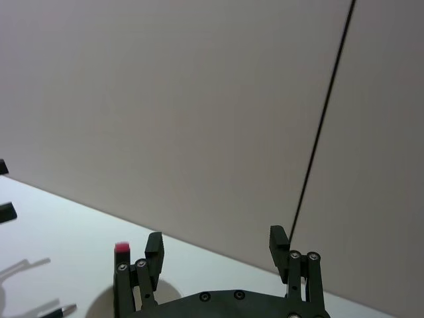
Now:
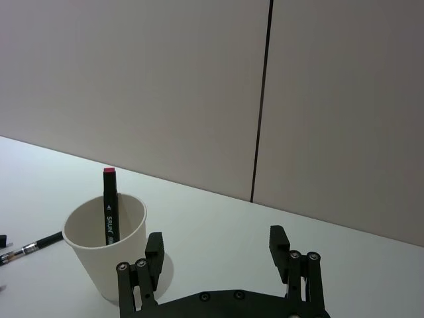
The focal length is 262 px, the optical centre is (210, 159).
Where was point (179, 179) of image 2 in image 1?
[198, 242]
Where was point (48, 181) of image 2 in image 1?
[44, 232]
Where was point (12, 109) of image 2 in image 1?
[12, 144]
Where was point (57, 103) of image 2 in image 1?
[66, 144]
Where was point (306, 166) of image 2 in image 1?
[357, 245]
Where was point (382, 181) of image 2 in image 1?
out of view
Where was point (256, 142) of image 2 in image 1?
[299, 211]
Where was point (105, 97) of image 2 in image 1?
[125, 144]
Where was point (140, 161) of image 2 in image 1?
[153, 217]
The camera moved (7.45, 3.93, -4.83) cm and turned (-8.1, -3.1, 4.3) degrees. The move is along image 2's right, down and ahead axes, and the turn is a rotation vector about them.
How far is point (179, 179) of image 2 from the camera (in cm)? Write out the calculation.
Match in image 1: (198, 242)
Lens distortion: small
Without the rotation = (198, 242) rotated by (8.1, 3.1, -4.3) degrees = (217, 203)
Disparity in x = 217 - 179 = 38 px
Pixels from centre = 217 - 210 = 7 px
Depth = (focal length * move right - pixels from centre * move ahead) / disparity = (262 * 7.45 - 7 * (-4.83)) / 38 = (1951.9 - (-33.81)) / 38 = 1985.71 / 38 = 52.3 cm
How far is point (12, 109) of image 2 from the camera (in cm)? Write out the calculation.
Match in image 1: (12, 144)
Lens distortion: small
Without the rotation = (12, 144) rotated by (8.1, 3.1, -4.3) degrees = (29, 122)
Disparity in x = 29 - 12 = 17 px
Pixels from centre = 29 - 210 = -181 px
Depth = (focal length * move right - pixels from centre * move ahead) / disparity = (262 * 7.45 - (-181) * (-4.83)) / 17 = (1951.9 - 874.23) / 17 = 1077.67 / 17 = 63.4 cm
